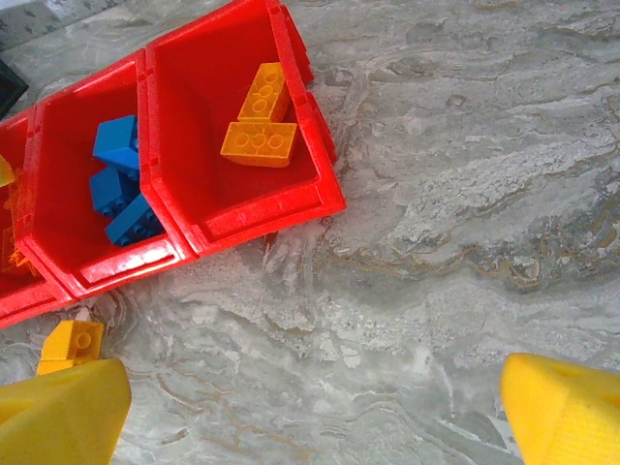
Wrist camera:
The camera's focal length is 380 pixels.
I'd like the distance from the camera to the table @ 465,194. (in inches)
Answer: ~10.5 in.
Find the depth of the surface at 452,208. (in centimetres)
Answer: ~26.6 cm.
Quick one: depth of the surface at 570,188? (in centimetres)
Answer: ~24.5 cm.
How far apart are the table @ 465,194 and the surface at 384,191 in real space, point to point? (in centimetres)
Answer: ~5.8 cm.
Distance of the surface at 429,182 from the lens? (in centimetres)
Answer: ~27.8 cm.
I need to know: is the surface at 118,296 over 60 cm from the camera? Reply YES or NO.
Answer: NO.
